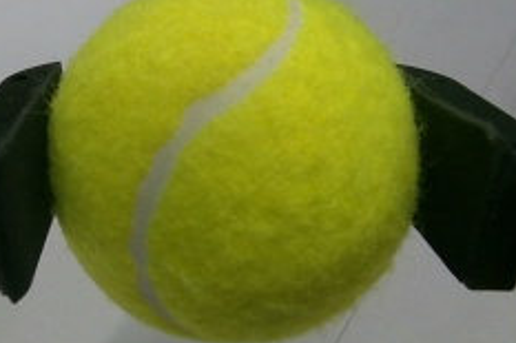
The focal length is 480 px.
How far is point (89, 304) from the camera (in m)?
0.18
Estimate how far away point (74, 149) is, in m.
0.09
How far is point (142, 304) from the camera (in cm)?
8.7
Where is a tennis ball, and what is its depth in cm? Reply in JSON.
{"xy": [233, 133], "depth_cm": 7.3}
